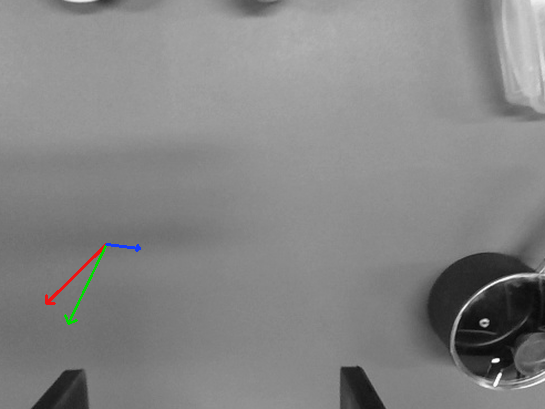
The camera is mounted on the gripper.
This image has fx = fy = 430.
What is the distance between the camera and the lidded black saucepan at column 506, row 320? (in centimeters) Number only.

57.5

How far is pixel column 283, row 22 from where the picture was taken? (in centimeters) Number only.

53.0

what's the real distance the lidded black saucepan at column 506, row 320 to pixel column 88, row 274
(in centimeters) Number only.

57.6

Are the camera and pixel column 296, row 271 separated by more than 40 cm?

yes

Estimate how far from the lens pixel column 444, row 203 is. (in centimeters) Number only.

60.6

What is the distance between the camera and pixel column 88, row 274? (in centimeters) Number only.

59.9

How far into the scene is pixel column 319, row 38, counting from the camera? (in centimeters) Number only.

53.9

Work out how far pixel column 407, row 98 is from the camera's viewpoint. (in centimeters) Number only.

56.3

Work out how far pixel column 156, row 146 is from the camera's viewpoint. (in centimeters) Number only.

55.7

